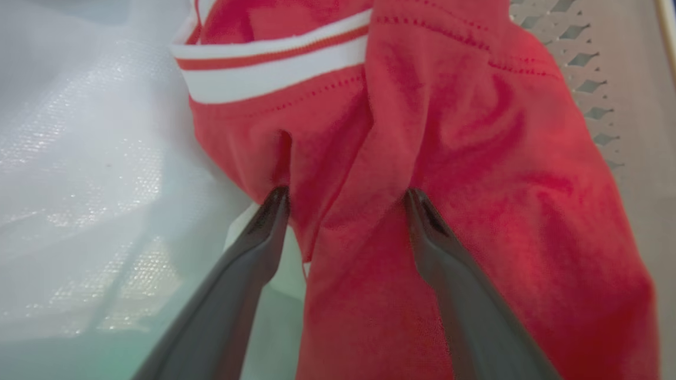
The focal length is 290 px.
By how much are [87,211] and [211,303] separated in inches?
3.07

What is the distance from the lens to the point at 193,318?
62 mm

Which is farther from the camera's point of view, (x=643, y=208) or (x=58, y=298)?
(x=643, y=208)

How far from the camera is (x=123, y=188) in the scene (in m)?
0.110

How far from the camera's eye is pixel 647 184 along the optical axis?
0.115m

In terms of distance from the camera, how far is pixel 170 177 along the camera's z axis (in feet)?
0.385

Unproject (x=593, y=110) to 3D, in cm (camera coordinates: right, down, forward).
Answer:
(11.4, -3.5, 12.2)

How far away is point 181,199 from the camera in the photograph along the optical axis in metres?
0.119

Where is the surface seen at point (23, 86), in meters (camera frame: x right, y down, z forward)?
(-0.102, -0.034, 0.087)

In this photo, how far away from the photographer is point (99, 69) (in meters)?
0.100

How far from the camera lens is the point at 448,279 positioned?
0.240ft

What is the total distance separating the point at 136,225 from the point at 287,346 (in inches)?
3.30

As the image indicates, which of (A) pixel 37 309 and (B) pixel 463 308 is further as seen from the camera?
(A) pixel 37 309

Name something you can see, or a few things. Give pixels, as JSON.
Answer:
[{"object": "clothing", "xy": [462, 155]}]

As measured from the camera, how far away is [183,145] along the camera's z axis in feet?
0.392

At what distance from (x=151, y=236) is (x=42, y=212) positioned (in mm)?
36

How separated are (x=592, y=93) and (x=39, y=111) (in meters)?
0.216

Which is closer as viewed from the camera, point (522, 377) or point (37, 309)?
point (522, 377)
